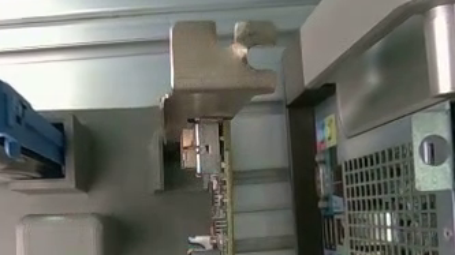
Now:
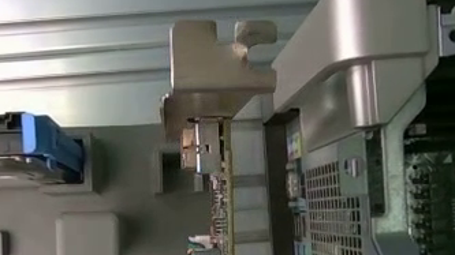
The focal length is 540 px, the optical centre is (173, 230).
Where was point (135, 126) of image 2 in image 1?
[131, 109]
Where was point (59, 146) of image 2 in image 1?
[24, 126]
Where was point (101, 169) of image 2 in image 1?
[88, 162]
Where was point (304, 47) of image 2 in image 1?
out of view
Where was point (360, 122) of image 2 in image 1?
[445, 87]
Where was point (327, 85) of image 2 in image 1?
[372, 53]
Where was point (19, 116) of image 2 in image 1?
out of view
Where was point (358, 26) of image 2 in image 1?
out of view
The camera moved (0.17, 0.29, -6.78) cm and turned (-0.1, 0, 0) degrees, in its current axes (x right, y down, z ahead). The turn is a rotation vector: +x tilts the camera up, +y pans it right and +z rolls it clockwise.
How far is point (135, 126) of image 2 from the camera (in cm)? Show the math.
Match in image 1: (131, 109)
Lens distortion: small
With the camera's turn undone = (131, 109) rotated by (0.1, 0, 0) degrees = (131, 108)
Shift in y = 108 - 126 = -18 px
Pixels from centre = 108 - 230 = -122 px
Depth = (focal length * move down - pixels from centre * move ahead) / shift = (540 * 0.29 - (-122) * (-6.78)) / (-18) = (156.6 - 827.16) / (-18) = -670.56 / (-18) = 37.3 cm
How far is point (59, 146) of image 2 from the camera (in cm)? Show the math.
Match in image 1: (24, 126)
Lens distortion: small
With the camera's turn undone = (24, 126) rotated by (0.1, 0, 0) degrees = (24, 125)
Shift in x = 24 - 59 = -35 px
Pixels from centre = 24 - 173 = -149 px
Depth = (focal length * move right - pixels from centre * move ahead) / shift = (540 * 0.17 - (-149) * (-6.78)) / (-35) = (91.8 - 1010.22) / (-35) = -918.42 / (-35) = 26.2 cm
